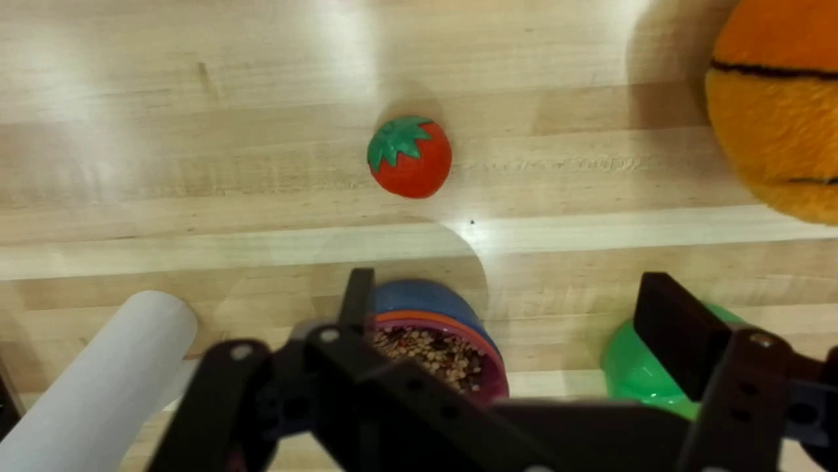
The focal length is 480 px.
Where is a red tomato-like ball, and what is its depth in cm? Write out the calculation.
Location: (419, 162)
Opposite edges: (368, 145), (450, 167)
Size in the image = √((450 - 368)² + (167 - 145)²) = 85 px
Physical size ≈ 4.4 cm
Distance from the camera = focal length × physical size / size in the image = 480 × 4.4 / 85 = 24.8 cm
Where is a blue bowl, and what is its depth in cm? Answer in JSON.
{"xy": [419, 295], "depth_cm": 29.6}
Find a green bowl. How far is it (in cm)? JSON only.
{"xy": [629, 360], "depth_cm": 31.6}
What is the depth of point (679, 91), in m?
0.265
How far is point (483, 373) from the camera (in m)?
0.300
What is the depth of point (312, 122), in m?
0.274
